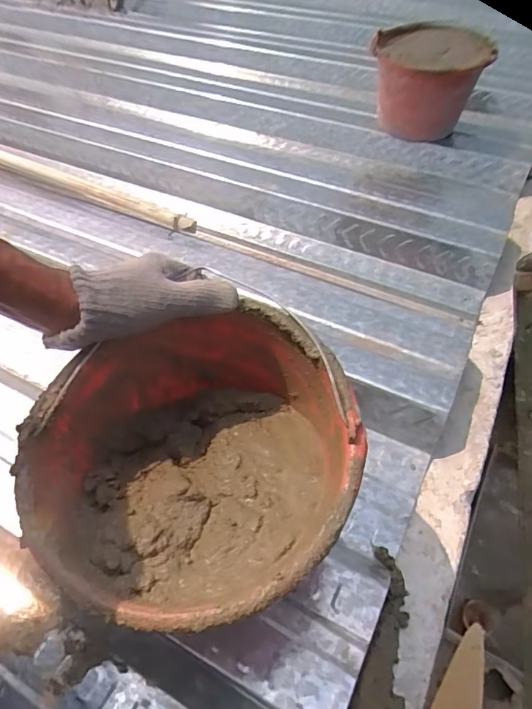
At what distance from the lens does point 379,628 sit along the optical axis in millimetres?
415

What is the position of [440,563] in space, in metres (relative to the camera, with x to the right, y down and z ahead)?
(0.179, 0.214, 0.478)

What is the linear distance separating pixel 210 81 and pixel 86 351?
1041 mm

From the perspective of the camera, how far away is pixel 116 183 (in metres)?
0.96

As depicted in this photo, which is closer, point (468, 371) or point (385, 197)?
point (468, 371)

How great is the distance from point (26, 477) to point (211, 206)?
0.69m

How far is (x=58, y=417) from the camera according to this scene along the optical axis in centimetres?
36.3

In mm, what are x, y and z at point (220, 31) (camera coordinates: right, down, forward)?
(-145, -1024, 1482)

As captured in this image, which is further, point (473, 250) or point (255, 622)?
point (473, 250)

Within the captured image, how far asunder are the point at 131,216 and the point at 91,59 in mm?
729

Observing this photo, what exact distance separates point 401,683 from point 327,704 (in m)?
0.09

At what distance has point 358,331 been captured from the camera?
24.67 inches

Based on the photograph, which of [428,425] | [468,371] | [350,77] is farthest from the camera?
[350,77]

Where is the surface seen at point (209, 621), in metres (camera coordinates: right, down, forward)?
(-0.034, 0.160, 0.281)

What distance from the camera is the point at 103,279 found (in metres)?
0.35

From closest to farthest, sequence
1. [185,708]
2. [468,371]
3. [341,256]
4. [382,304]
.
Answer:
[185,708]
[468,371]
[382,304]
[341,256]

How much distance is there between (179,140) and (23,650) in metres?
0.91

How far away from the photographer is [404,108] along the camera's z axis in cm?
89.0

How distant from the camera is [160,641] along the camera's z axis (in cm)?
42.5

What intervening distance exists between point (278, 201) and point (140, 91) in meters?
0.64

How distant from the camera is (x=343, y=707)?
36.6cm

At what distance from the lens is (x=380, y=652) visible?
0.41 m

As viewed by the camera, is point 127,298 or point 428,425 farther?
point 428,425
